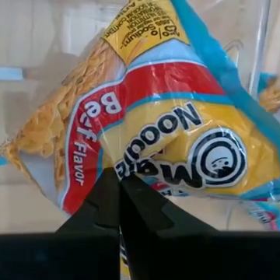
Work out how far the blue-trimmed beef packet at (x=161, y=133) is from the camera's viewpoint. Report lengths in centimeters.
About 9.7 centimeters.
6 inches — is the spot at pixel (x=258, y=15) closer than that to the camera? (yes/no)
no
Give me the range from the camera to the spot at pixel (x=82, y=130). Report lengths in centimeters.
10.4 centimeters, roughly.
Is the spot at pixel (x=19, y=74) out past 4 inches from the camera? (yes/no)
yes
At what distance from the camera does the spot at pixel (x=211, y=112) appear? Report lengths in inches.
Close to 4.1 inches.
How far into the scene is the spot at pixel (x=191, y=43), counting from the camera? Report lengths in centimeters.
Roughly 10.9 centimeters.
